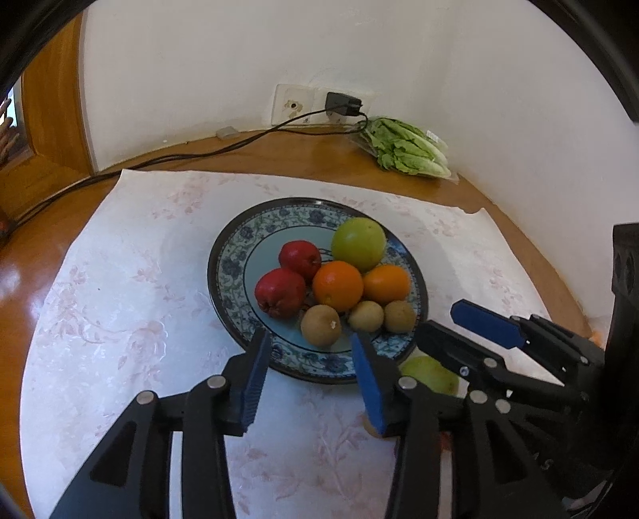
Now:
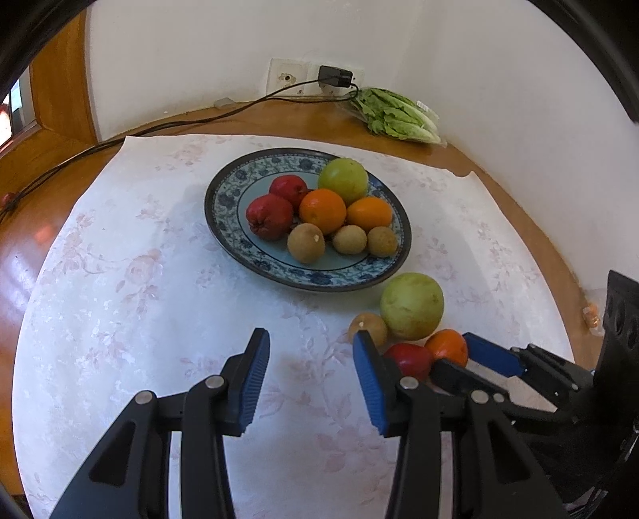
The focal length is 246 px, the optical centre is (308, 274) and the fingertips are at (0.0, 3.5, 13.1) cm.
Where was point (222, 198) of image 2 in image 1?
[227, 264]
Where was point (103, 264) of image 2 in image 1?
[101, 333]
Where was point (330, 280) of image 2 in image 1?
[345, 365]
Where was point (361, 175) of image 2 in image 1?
[379, 239]
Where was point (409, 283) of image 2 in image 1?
[428, 370]
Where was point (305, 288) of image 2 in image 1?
[321, 382]
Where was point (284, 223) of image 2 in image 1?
[297, 304]
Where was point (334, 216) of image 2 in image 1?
[351, 295]
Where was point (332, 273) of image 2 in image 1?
[347, 355]
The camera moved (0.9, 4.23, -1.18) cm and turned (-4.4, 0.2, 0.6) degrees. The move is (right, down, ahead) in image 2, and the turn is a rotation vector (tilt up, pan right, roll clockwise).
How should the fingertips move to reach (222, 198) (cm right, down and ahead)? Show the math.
Match in image 1: (227, 264)
Lens distortion: too large to triangulate
Depth by eye ≈ 18.6 cm
Right of the camera ≈ -7.0 cm
Down from the camera ≈ -6.2 cm
From the fingertips = (right, down, depth) - fingertips = (-7.0, -6.2, 18.6) - (0.0, 3.5, 13.1) = (-7.0, -9.7, 5.5) cm
If I closed now, would that point be between the fingertips? no
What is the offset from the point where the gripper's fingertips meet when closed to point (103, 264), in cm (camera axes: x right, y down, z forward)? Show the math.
Match in image 1: (101, 333)
Lens distortion: too large to triangulate
Depth by eye ≈ 14.1 cm
Right of the camera ≈ -15.9 cm
Down from the camera ≈ -0.7 cm
From the fingertips = (right, down, depth) - fingertips = (-15.9, -0.7, 14.1) - (0.0, 3.5, 13.1) = (-15.9, -4.2, 1.0) cm
If I closed now, would that point be between the fingertips? no
